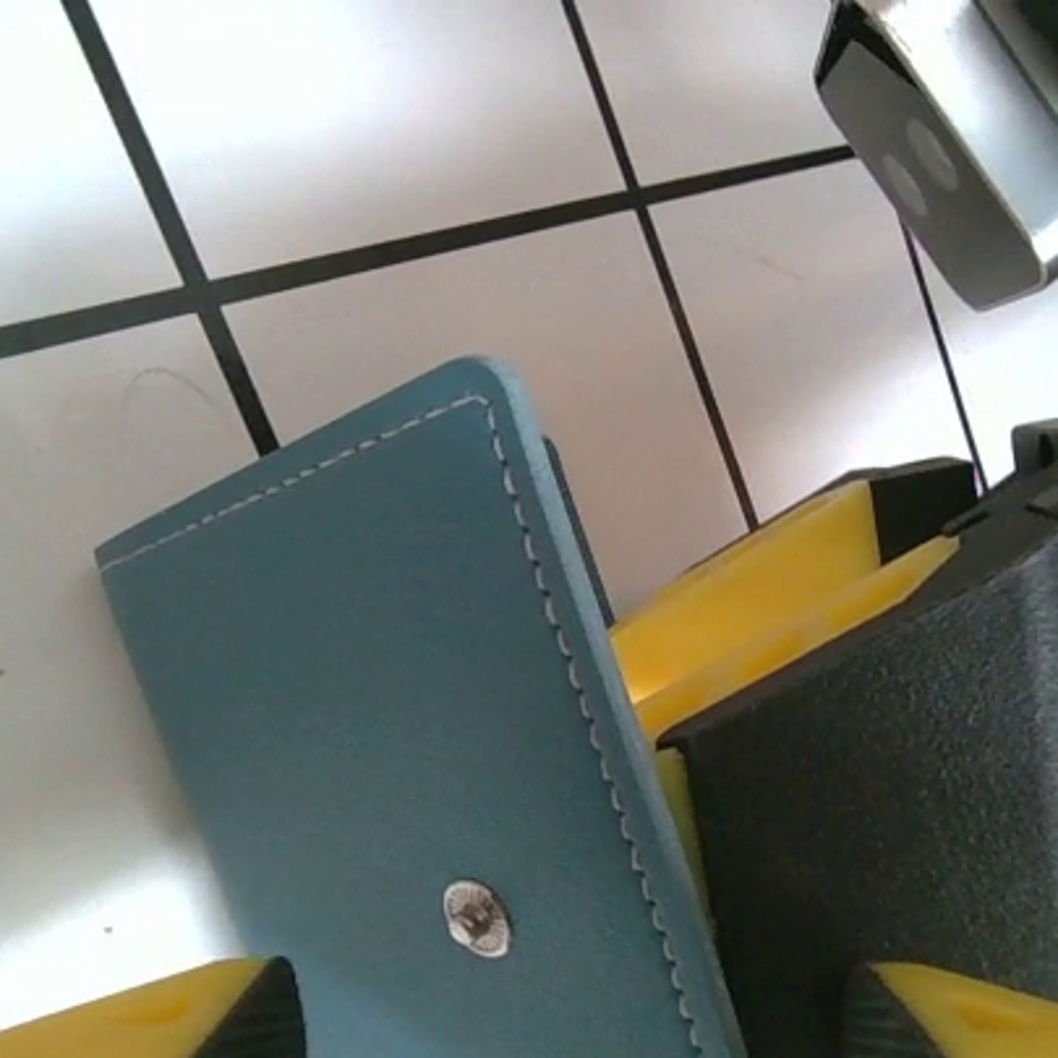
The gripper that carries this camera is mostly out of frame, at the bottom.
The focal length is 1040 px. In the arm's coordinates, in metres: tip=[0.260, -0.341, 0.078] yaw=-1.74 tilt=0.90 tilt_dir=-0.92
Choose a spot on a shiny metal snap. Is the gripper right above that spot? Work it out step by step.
Shiny metal snap: at (476, 920)
Where the gripper would land: (248, 928)
Gap right in the image ~ -0.003 m
Gap up in the image ~ 0.008 m
Image right, in the arm's axes = (cos(yaw), sin(yaw)) = (cos(-1.74), sin(-1.74)) = (-0.168, -0.986)
Image up, in the arm's axes = (-sin(yaw), cos(yaw)) = (0.986, -0.168)
Move = gap right * image right + gap up * image up = -0.003 * (-0.168, -0.986) + 0.008 * (0.986, -0.168) = (0.008, 0.002) m
Goal = tip + move = (0.260, -0.341) + (0.008, 0.002) = (0.268, -0.339) m
Length of the move = sqrt(0.008**2 + 0.002**2) = 0.008 m
Lined up (within 0.02 m)? 0.008 < 0.02, so yes
